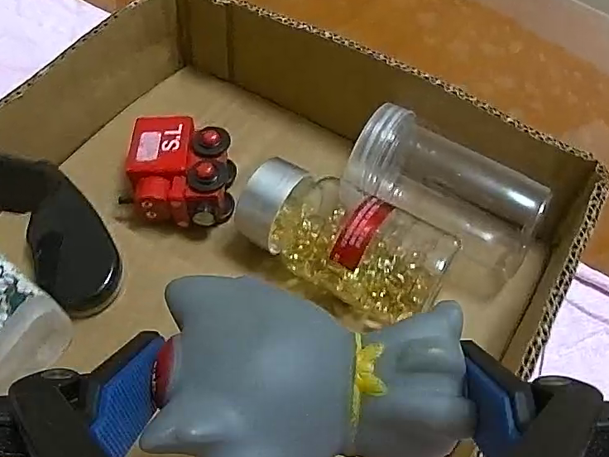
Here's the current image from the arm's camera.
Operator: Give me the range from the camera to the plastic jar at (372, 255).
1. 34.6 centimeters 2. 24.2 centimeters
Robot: 2.
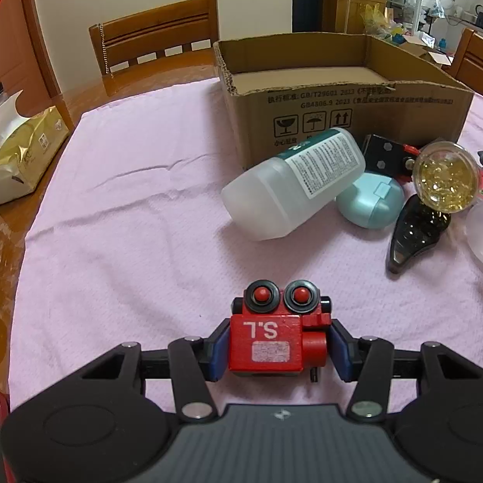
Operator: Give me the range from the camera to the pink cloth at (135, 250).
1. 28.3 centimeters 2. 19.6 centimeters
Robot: 2.
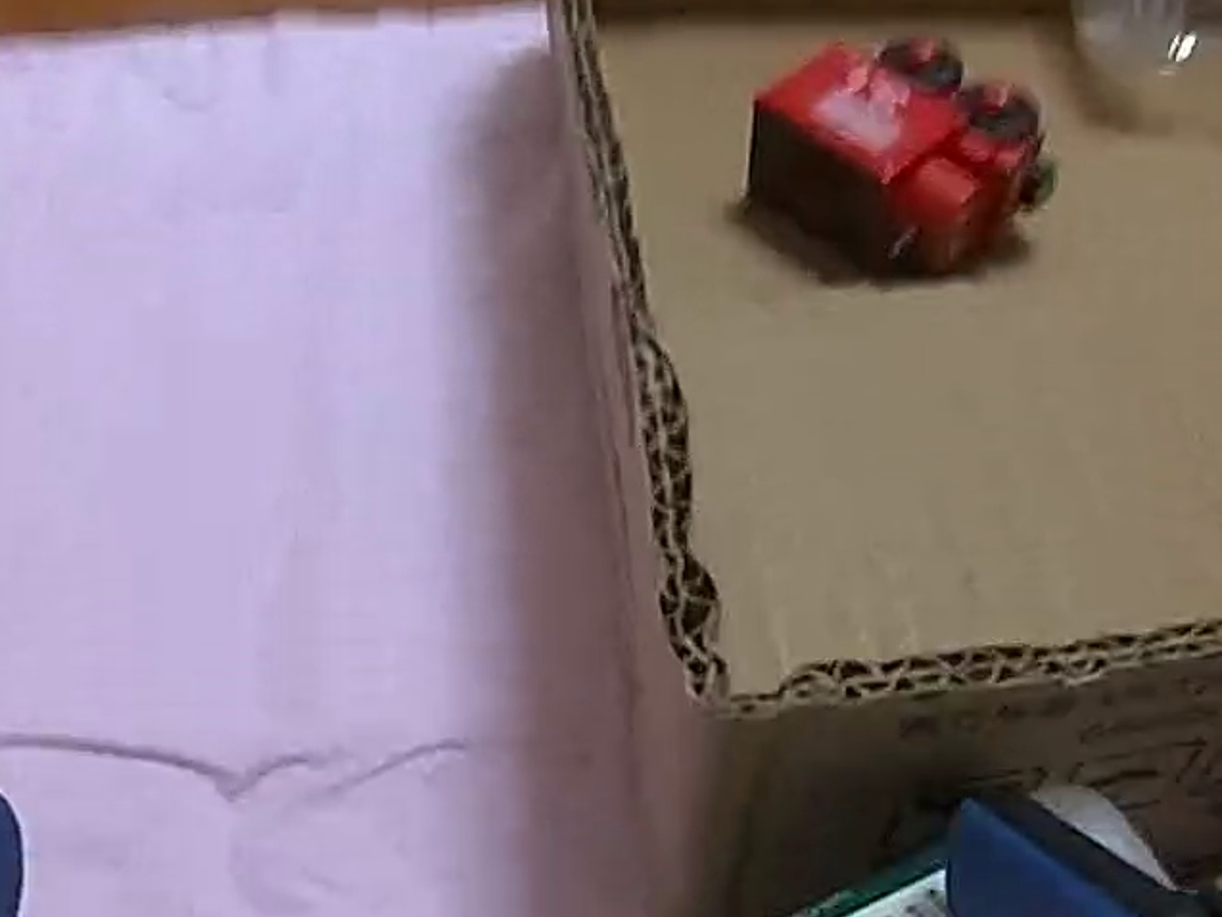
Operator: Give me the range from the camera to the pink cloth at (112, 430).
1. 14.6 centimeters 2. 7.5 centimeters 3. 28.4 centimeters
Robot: 3.
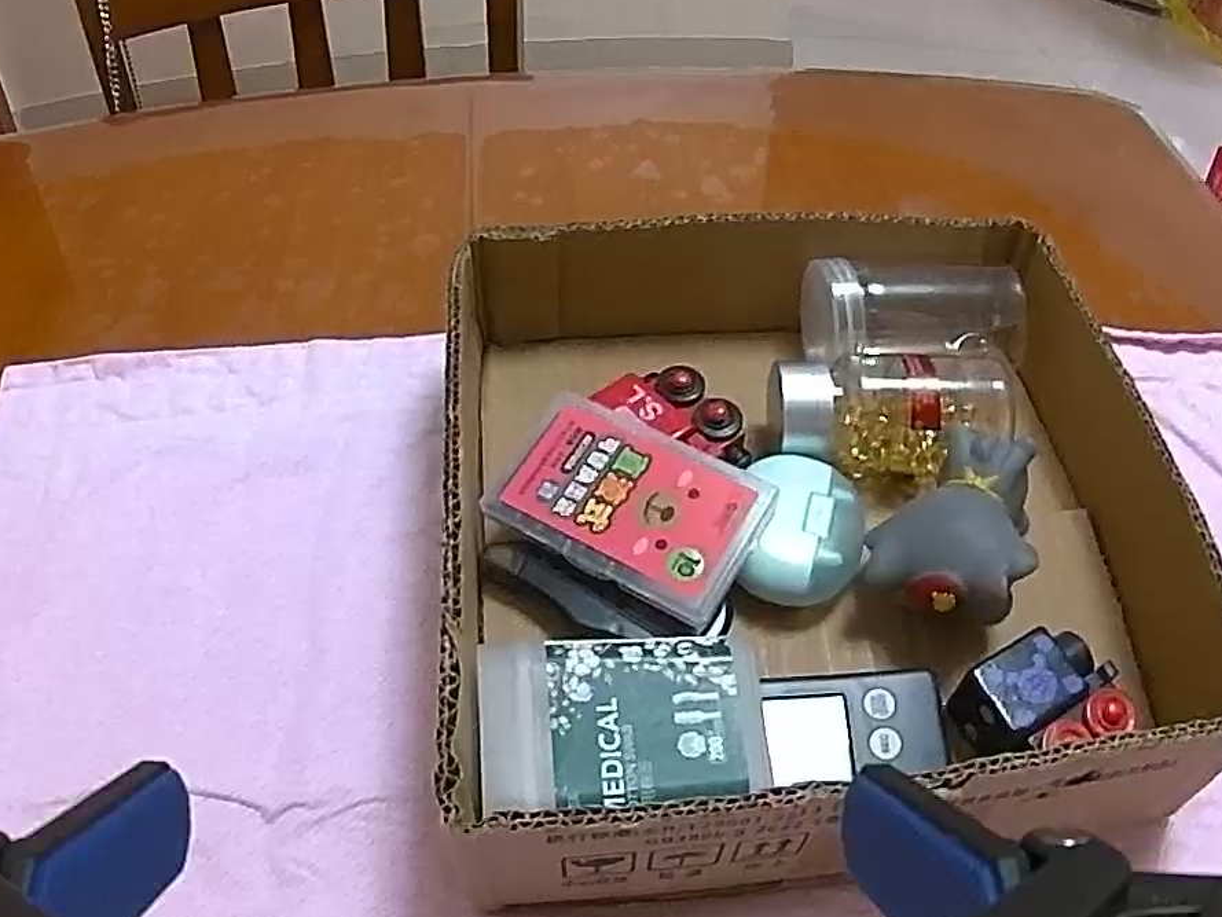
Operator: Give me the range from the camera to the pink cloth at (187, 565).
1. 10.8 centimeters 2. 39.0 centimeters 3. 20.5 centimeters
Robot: 2.
